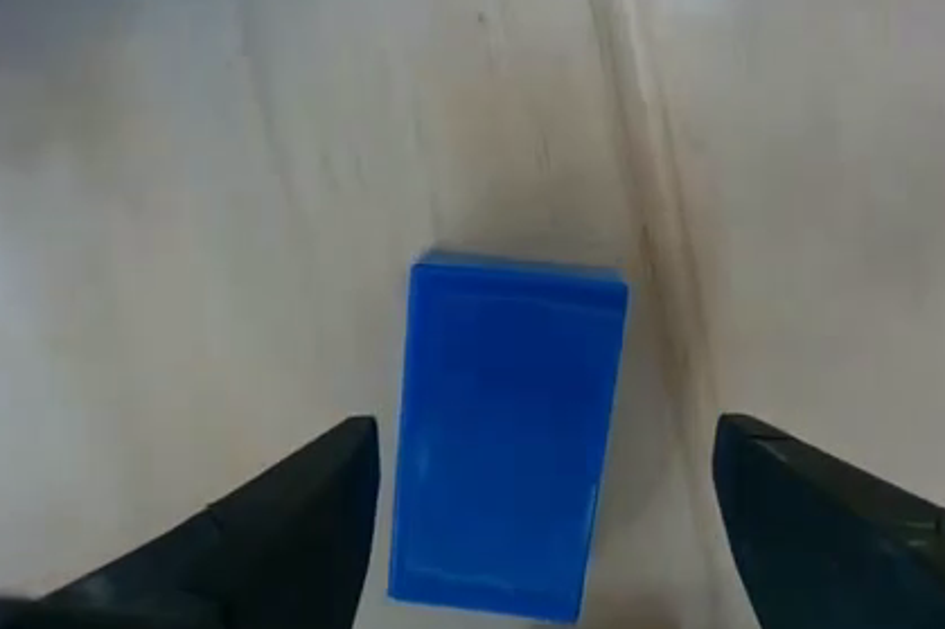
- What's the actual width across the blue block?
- 33 mm
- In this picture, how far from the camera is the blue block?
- 115 mm
